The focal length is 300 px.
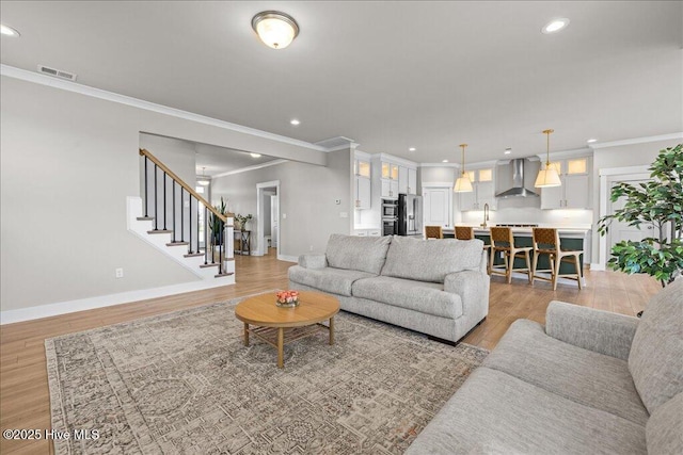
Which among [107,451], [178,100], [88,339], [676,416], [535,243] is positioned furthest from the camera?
[535,243]

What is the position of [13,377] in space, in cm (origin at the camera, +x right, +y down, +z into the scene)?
(-230, 106, 209)

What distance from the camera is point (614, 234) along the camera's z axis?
6238mm

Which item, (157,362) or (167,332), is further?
(167,332)

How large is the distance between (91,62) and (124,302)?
278cm

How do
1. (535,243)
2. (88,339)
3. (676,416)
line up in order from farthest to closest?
(535,243) → (88,339) → (676,416)

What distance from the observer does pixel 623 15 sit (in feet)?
7.50

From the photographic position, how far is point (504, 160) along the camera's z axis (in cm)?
784

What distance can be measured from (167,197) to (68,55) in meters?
3.02

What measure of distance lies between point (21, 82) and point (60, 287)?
2.26 m

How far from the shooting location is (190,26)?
2.43 m

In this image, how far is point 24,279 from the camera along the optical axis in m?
3.21

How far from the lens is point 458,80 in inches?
133

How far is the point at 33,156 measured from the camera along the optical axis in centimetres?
326

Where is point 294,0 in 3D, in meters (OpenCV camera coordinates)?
(-0.34, -1.64, 2.15)

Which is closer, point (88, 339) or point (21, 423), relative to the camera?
point (21, 423)

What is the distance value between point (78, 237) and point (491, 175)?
8621 mm

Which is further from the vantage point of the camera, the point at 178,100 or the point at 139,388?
the point at 178,100

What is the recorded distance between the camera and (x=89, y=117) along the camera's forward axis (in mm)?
3596

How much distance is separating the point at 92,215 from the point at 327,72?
3.28m

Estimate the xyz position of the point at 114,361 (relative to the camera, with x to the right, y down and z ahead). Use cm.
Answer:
(-172, 102, 226)

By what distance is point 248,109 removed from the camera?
4.28 metres

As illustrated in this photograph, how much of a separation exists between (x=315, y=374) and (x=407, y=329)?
1136mm
